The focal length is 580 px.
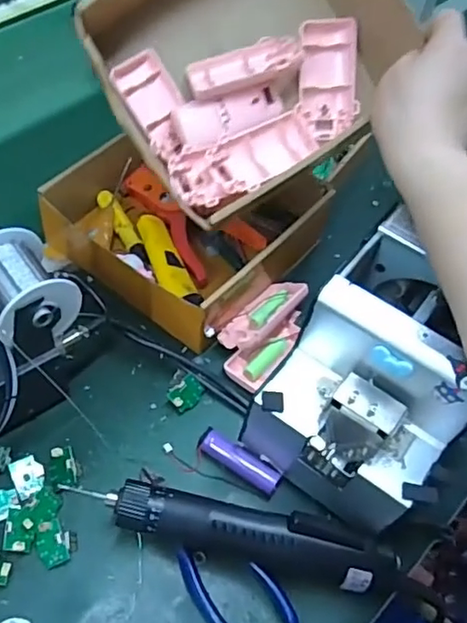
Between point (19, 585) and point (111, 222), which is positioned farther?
point (111, 222)

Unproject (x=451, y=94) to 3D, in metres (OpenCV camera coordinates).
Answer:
(0.146, -0.146, 0.414)

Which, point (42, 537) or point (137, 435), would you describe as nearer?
point (42, 537)

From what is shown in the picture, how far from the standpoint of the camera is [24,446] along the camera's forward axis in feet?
1.493

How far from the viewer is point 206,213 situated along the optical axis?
467 millimetres

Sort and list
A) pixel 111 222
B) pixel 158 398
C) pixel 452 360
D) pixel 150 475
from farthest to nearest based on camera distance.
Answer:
pixel 111 222 > pixel 158 398 > pixel 150 475 > pixel 452 360

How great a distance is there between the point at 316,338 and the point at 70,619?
0.872 ft

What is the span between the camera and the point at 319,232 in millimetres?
603

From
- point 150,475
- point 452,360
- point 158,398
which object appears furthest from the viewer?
point 158,398

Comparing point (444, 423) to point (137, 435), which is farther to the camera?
point (137, 435)

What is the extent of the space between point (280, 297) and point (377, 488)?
0.694 feet

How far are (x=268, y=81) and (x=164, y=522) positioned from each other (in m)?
0.362

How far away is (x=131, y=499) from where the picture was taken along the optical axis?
0.390 m

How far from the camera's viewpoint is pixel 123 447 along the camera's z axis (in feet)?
1.531

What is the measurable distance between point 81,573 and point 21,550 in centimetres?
4.6

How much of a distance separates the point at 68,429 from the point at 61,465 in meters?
0.036

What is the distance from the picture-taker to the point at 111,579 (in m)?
0.404

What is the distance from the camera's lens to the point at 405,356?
1.249 ft

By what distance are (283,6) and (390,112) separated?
0.168 m

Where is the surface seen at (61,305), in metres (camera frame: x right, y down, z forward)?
(-0.123, -0.004, 0.406)

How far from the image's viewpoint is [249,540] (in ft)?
1.289

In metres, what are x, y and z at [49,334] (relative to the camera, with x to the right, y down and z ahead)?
(-0.138, 0.017, 0.422)

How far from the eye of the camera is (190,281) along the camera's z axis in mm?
542
